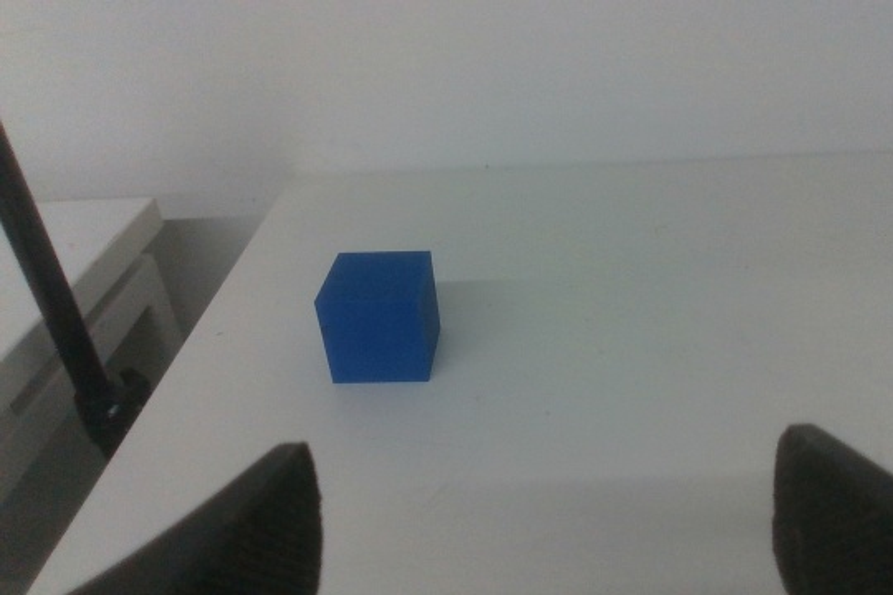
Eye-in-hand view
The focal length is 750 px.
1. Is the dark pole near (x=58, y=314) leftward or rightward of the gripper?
left
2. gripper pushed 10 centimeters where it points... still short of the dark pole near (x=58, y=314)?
yep
